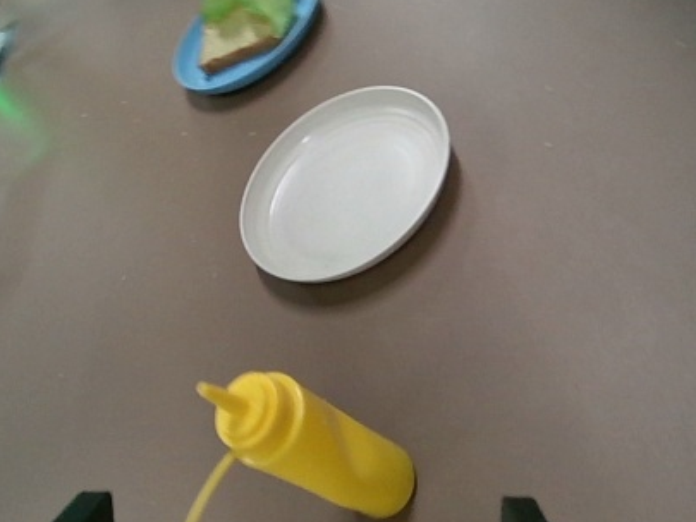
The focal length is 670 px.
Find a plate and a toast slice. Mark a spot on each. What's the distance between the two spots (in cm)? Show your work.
Plate: pixel (346, 184), depth ≈ 57.5 cm
Toast slice: pixel (243, 35), depth ≈ 75.9 cm
Gap in the image plane ≈ 22.9 cm
Depth gap = 75.9 − 57.5 = 18.4 cm
Straight-line distance = √(gap in the image plane² + depth gap²) = √(22.9² + 18.4²) = 29.4 cm
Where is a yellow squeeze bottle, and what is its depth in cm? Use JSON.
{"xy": [277, 428], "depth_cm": 30.3}
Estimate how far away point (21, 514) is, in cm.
56.4
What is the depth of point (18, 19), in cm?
123.7
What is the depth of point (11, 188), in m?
0.888
